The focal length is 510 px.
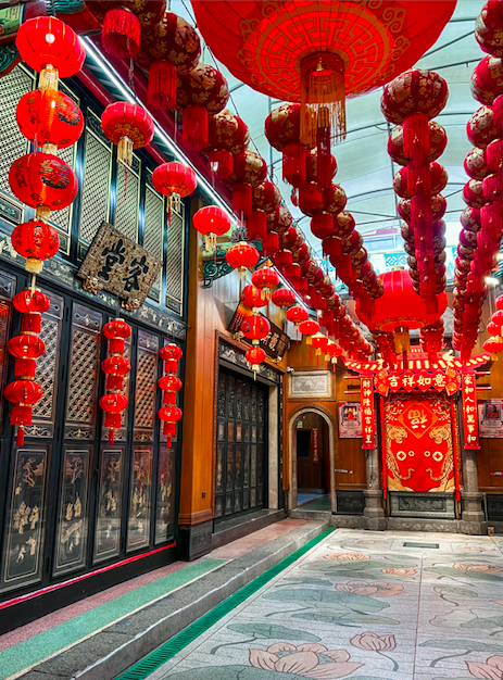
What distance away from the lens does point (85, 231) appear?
4719mm

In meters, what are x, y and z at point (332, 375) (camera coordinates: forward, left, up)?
(11.29, -1.82, -0.79)

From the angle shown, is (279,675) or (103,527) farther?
(103,527)

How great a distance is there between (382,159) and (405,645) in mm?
6612

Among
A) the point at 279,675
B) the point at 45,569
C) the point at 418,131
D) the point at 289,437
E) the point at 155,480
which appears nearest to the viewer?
the point at 418,131

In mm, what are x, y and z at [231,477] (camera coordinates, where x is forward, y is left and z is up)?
(8828, 341, -2399)

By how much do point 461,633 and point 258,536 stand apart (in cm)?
466

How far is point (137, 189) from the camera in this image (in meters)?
5.77

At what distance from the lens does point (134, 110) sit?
294 centimetres

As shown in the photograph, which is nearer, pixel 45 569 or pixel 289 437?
pixel 45 569

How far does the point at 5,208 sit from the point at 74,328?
47.1 inches

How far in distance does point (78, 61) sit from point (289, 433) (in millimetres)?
9511

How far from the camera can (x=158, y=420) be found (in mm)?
5922

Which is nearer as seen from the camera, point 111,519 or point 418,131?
point 418,131

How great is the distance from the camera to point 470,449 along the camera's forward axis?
9891mm

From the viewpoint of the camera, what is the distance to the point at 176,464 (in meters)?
6.28

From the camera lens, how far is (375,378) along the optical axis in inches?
422

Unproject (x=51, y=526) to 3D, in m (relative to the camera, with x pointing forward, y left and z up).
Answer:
(4.12, 1.63, -1.52)

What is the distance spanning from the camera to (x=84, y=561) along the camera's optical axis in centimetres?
452

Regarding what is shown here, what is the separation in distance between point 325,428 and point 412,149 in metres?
14.6

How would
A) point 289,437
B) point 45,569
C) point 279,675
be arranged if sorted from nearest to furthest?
point 279,675
point 45,569
point 289,437

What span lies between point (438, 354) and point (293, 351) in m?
3.14

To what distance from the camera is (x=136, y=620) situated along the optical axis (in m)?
3.84
